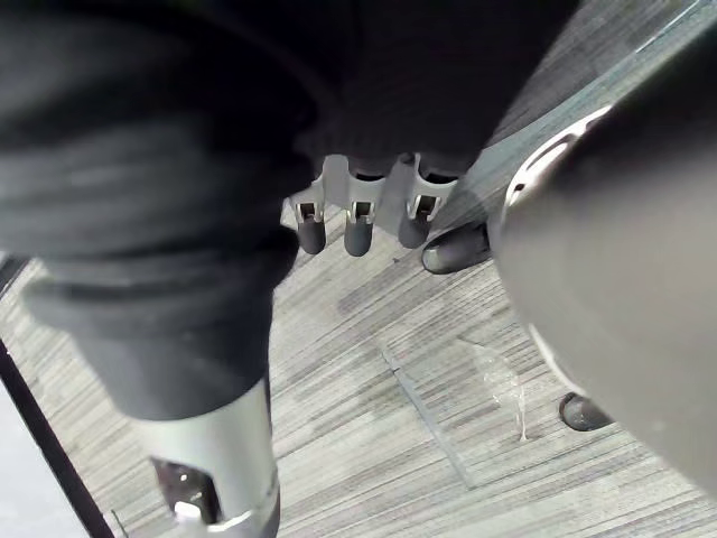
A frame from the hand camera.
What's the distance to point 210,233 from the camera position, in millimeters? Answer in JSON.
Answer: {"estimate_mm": 78}
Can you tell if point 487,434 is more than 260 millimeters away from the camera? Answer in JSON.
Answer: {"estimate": true}
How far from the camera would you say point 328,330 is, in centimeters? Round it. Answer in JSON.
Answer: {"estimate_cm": 68}
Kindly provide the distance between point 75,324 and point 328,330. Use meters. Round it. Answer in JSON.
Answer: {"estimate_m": 0.61}
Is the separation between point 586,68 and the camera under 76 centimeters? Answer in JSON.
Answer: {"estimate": true}
